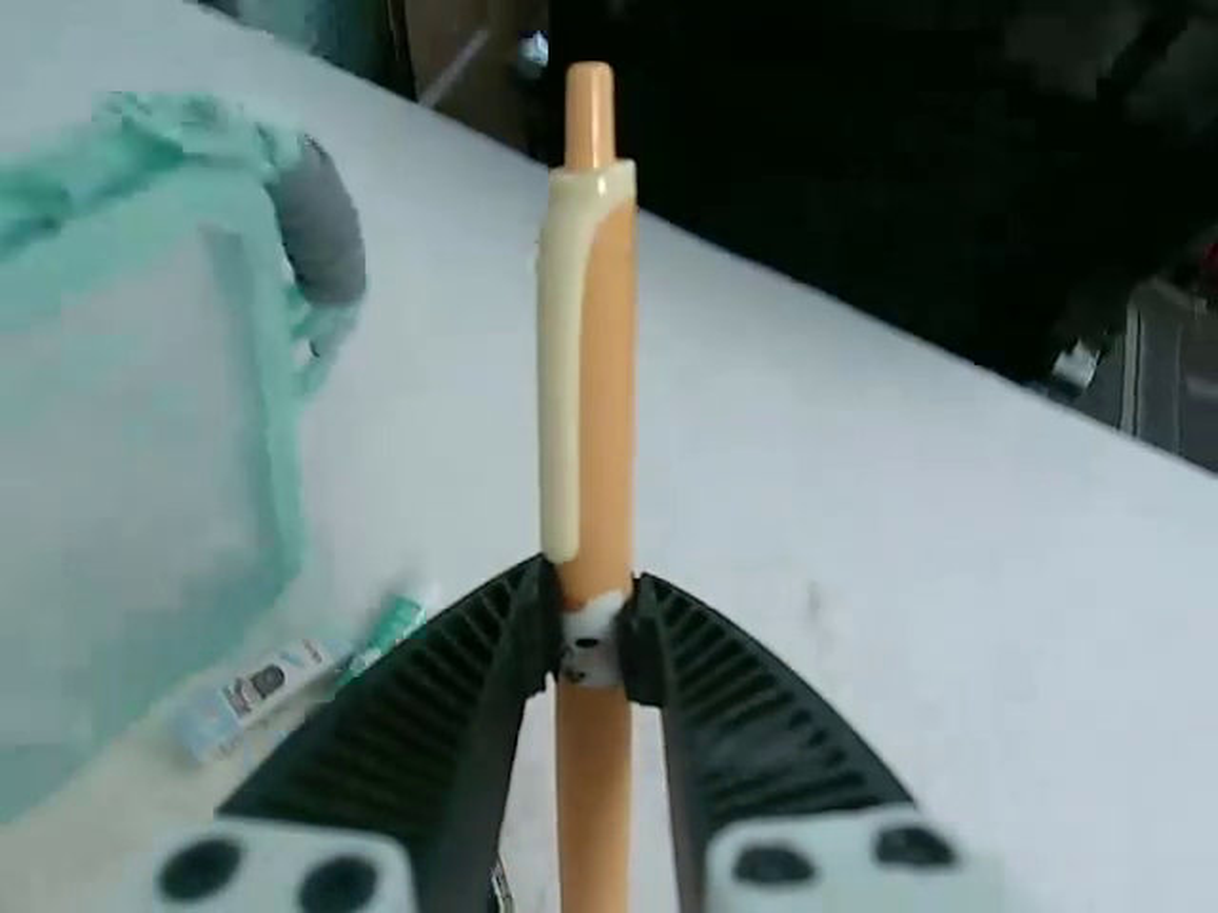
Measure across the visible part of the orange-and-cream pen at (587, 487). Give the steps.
Actual span ≈ 1.5 cm
Edge pixels: (541, 487), (632, 487)
Apparent span = 632 - 541 = 91 px
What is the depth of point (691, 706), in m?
0.10
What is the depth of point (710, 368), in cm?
41.1
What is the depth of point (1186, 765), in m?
0.35
